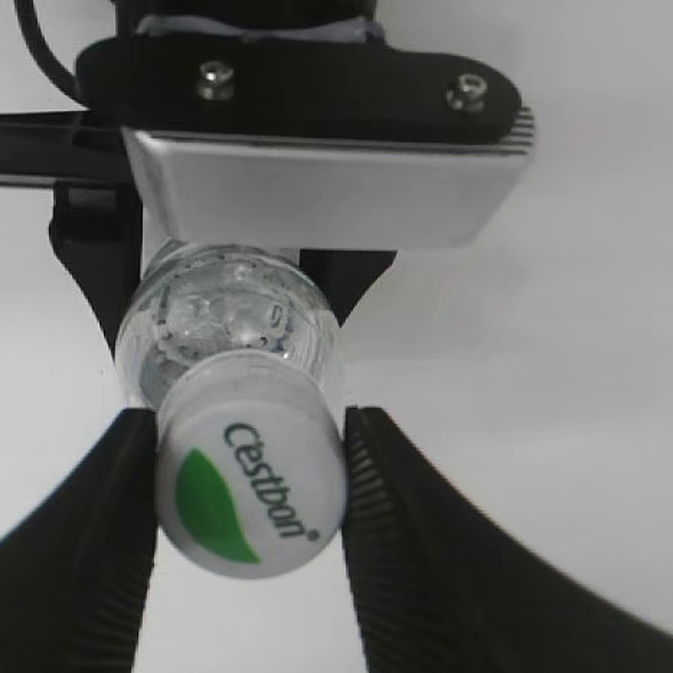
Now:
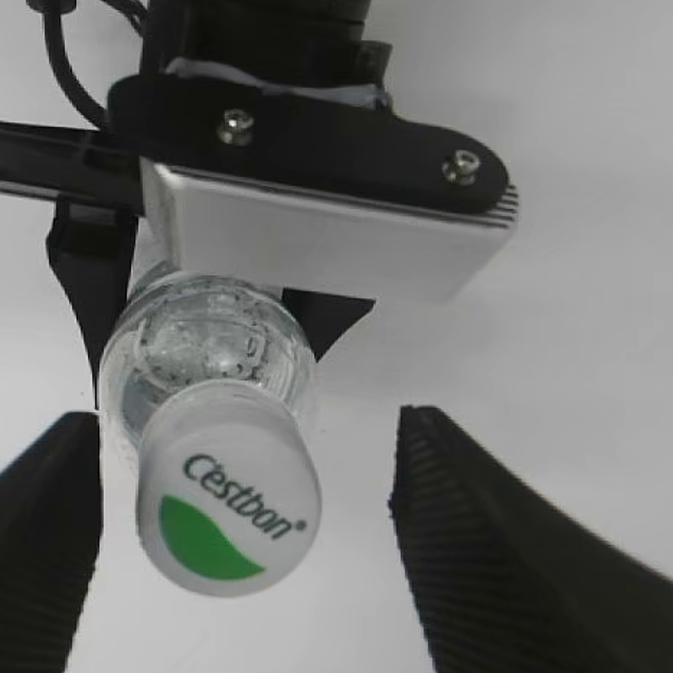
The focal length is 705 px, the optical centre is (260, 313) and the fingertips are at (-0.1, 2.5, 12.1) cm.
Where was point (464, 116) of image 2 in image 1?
[475, 45]
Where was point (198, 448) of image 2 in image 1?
[208, 426]
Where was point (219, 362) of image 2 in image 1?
[242, 336]
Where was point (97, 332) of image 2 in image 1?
[112, 316]
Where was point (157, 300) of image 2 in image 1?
[167, 276]
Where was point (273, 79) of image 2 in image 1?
[252, 26]
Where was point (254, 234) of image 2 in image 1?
[246, 191]
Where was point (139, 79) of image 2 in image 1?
[107, 44]
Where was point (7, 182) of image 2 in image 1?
[2, 174]
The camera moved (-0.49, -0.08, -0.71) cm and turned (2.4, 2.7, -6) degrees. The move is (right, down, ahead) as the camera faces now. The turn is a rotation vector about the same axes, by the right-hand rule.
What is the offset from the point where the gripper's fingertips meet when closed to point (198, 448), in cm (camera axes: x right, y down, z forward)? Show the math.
In image 1: (208, 426)
Lens distortion: small
Without the rotation = (208, 426) rotated by (-2.4, -2.7, 6) degrees = (161, 449)
Shift in x = 161 - 198 = -37 px
Pixels from centre = 161 - 260 = -99 px
Depth = (focal length · move right - pixels from centre · move ahead) / shift = (705 · (-0.49) - (-99) · (-0.71)) / (-37) = (-345.45 - 70.29) / (-37) = -415.74 / (-37) = 11.2 cm
Right of the camera = (x - centre x) · depth / focal length = (198 - 260) · 11.2 / 705 = -1.0 cm
Down from the camera = (y - centre y) · depth / focal length = (448 - 313) · 11.2 / 705 = 2.1 cm
Offset = (right, down, depth) - fingertips = (-1.0, 2.1, 11.2) - (-0.1, 2.5, 12.1) = (-0.9, -0.4, -0.9) cm
Would closing now pinch that exact spot? yes
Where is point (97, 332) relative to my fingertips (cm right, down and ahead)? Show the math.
In image 1: (112, 316)
Lens distortion: small
Without the rotation = (112, 316) rotated by (-2.4, -2.7, 6) degrees = (76, 328)
Shift in x = 76 - 97 = -21 px
Pixels from centre = 76 - 260 = -184 px
Depth = (focal length · move right - pixels from centre · move ahead) / shift = (705 · (-0.49) - (-184) · (-0.71)) / (-21) = (-345.45 - 130.64) / (-21) = -476.09 / (-21) = 22.7 cm
Right of the camera = (x - centre x) · depth / focal length = (97 - 260) · 22.7 / 705 = -5.2 cm
Down from the camera = (y - centre y) · depth / focal length = (332 - 313) · 22.7 / 705 = 0.6 cm
Offset = (right, down, depth) - fingertips = (-5.2, 0.6, 22.7) - (-0.1, 2.5, 12.1) = (-5.1, -1.9, 10.6) cm
Would closing now pinch that exact spot? no
